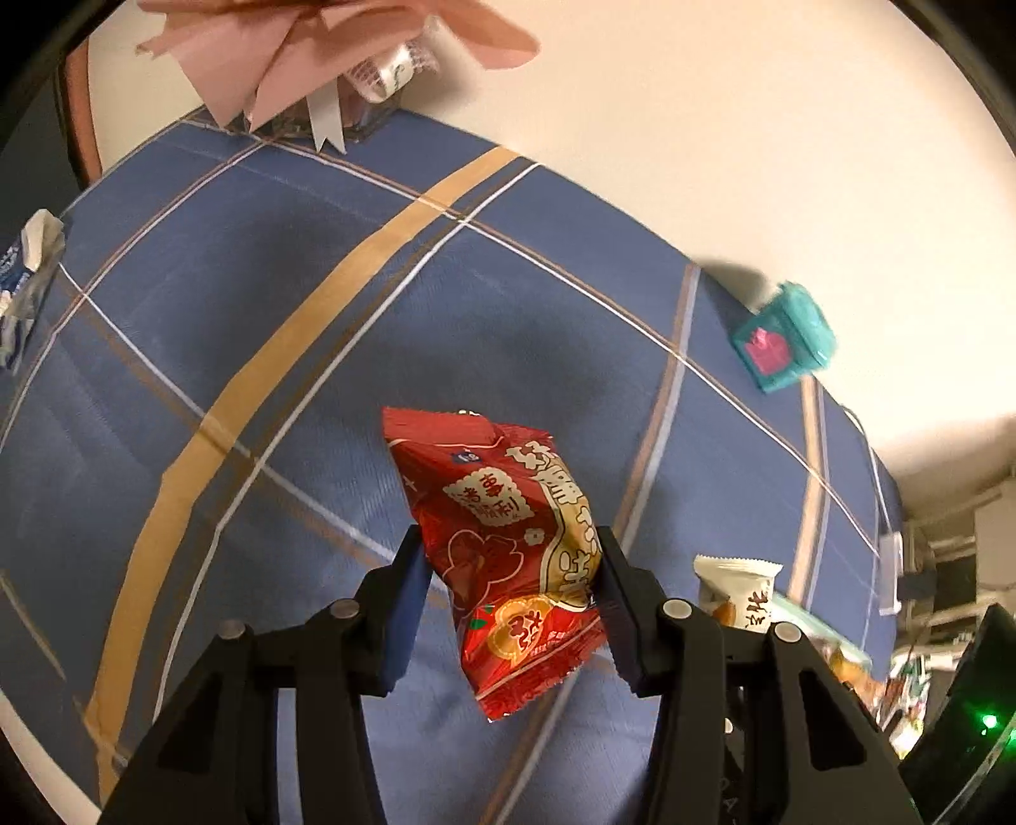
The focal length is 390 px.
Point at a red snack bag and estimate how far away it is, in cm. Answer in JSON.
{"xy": [499, 508], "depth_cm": 9.7}
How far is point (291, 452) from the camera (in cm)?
18.0
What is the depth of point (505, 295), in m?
0.25
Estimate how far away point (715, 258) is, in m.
0.35
